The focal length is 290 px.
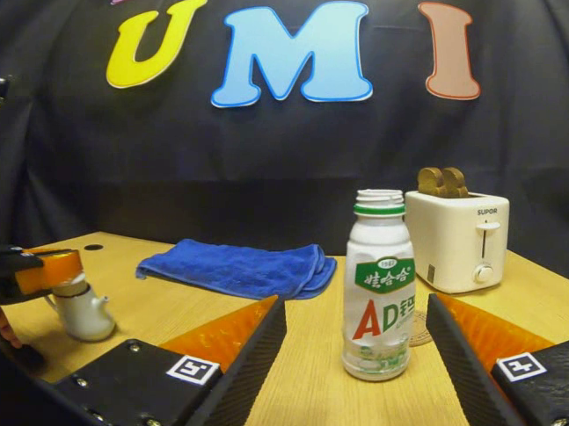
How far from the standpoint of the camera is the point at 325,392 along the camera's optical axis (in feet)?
0.68

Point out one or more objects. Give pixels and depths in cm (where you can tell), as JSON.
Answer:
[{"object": "coaster", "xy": [418, 336], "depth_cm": 27.0}, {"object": "white teapot", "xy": [83, 312]}, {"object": "white toaster", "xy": [458, 240], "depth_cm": 32.9}, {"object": "white water bottle", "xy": [379, 287]}]

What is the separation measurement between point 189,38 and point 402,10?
1.764ft

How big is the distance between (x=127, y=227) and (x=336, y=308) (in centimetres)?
60.9

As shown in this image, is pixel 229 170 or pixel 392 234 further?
pixel 229 170

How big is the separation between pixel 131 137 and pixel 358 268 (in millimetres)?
671

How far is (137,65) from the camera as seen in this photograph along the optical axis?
577 millimetres

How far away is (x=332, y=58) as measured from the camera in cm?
51.1

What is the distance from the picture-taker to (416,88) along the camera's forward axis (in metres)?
0.50

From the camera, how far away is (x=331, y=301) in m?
0.40

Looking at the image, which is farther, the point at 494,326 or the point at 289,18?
the point at 289,18

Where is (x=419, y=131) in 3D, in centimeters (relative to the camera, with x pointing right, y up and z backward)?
(28.1, 19.5, -51.9)

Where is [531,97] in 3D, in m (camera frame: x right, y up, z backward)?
(0.573, 0.305, -0.418)

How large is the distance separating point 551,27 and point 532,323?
2.870 feet

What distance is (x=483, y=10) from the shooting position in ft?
1.36

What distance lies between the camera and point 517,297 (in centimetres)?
29.4

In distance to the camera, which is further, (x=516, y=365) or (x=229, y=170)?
(x=229, y=170)

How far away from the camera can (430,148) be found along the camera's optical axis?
1.717ft
